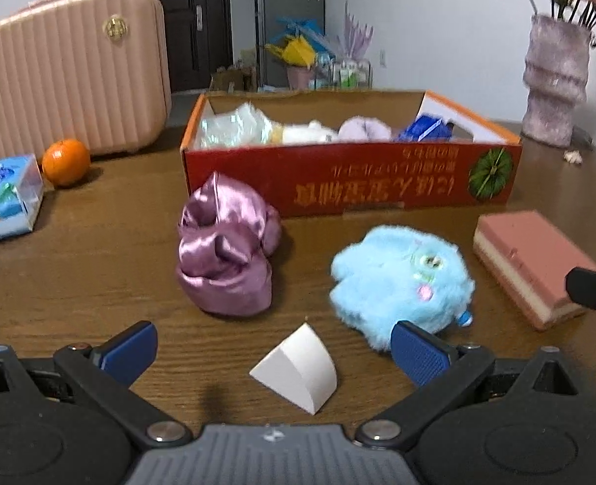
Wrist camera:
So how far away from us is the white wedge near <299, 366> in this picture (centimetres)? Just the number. 15.9
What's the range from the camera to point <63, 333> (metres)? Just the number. 0.201
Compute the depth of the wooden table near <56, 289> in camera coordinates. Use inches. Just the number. 9.3
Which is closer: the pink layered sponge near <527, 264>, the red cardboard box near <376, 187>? pink layered sponge
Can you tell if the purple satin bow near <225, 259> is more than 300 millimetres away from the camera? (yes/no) No.
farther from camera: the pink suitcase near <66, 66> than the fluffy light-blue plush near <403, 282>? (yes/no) Yes.
